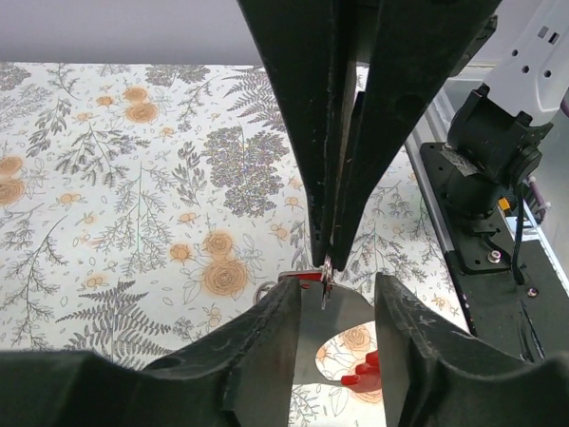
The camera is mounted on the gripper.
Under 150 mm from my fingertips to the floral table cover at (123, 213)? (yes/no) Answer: No.
